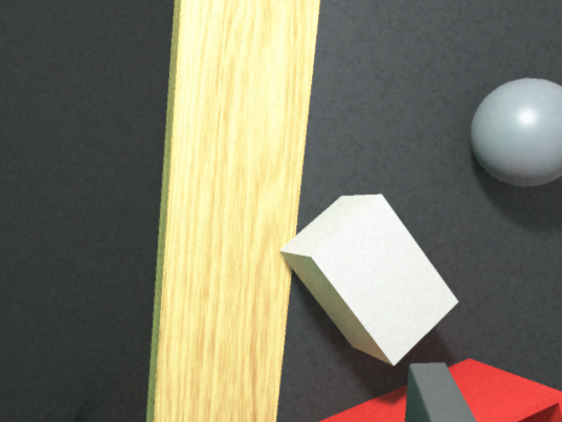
Q1. Judging from the image, how far is the block at [369, 276] from pixel [340, 276]?
A1. 0.017 meters

Q2. What's the range from the camera to the block at [369, 276]?
A2. 0.354 meters

Q3. distance from the ball at [529, 132] to pixel [404, 383]?
A3. 0.172 meters

Q4. depth from camera for pixel [46, 9]
A4. 1.099 meters

Q5. Find the distance between the ball at [529, 132] and the camera.
A5. 0.378 meters

Q6. What's the distance between pixel [314, 234] and pixel [329, 279]?
A6. 0.036 meters

Q7. Could you estimate how far pixel [404, 383] is from the camera?
A7. 0.420 meters

Q8. Depth check: is pixel [37, 318] in front of pixel [329, 279] from the camera's point of view? (Y/N)
A8. N

